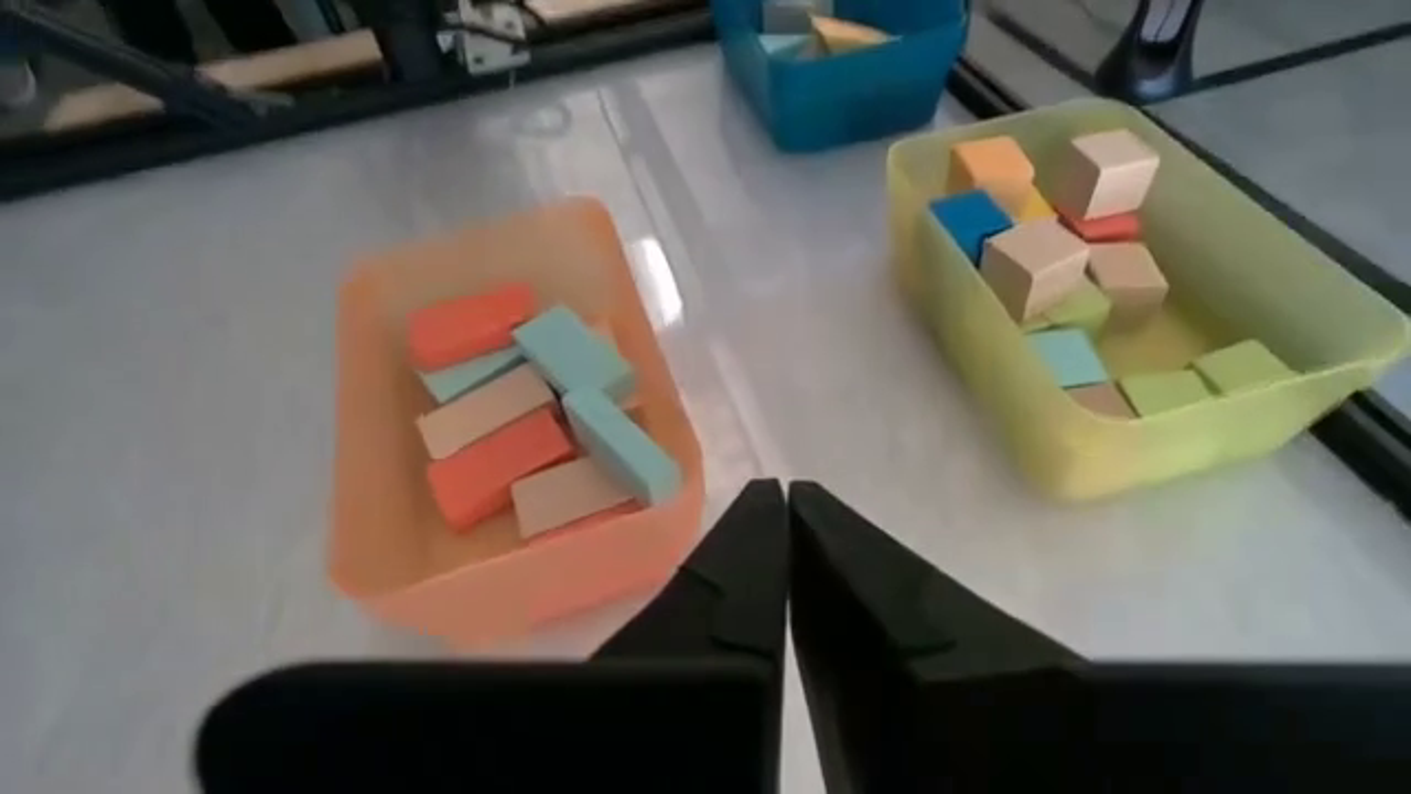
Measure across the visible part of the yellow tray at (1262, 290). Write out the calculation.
True span: about 19.1 cm
Opposite edges: (1023, 113), (1255, 455)
Span in pixels = sqrt((1255 - 1023)^2 + (455 - 113)^2) = 413 px
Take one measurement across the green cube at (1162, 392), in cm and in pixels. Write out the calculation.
True span: about 3.2 cm
Opposite edges: (1126, 397), (1205, 387)
Span in pixels = sqrt((1205 - 1126)^2 + (397 - 387)^2) = 80 px
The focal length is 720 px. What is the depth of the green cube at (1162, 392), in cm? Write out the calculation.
Depth = focal length * true span / span in pixels = 720 * 3.2 / 80 = 28.8 cm
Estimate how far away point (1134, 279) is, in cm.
32.4
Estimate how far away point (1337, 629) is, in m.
0.249
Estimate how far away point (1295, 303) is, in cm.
28.3
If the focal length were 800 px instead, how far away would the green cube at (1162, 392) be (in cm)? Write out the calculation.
Depth = focal length * true span / span in pixels = 800 * 3.2 / 80 = 32.0 cm
